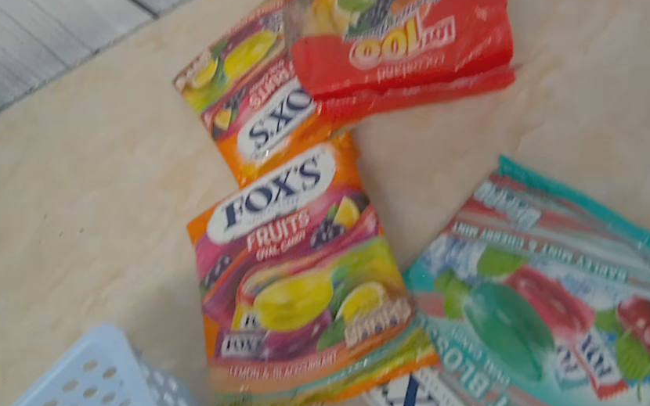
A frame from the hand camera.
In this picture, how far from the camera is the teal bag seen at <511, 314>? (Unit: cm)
It's roughly 27.5cm from the lens.
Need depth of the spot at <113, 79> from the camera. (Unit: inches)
Approximately 19.6in.
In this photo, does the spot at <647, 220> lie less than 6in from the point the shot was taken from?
Nope
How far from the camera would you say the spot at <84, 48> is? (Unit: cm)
Estimated at 55.3cm.
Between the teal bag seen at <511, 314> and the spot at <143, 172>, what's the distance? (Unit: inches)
Approximately 11.8in.
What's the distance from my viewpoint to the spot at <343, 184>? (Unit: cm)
It's about 32.7cm away.
